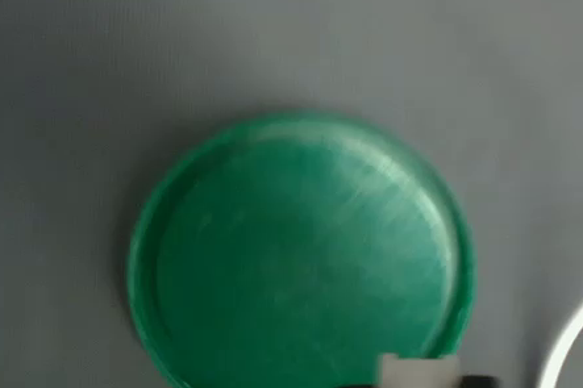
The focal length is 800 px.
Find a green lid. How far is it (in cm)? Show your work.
Pixel: (296, 271)
Endpoints: (153, 357), (439, 178)
Size in the image = sqrt((439 - 153)^2 + (357 - 178)^2) = 337 px
Actual size ≈ 8.6 cm
Distance = focal length * actual size / size in the image = 800 * 8.6 / 337 = 20.4 cm
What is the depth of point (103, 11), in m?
0.190
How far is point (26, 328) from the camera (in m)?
0.208
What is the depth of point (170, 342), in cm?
20.7
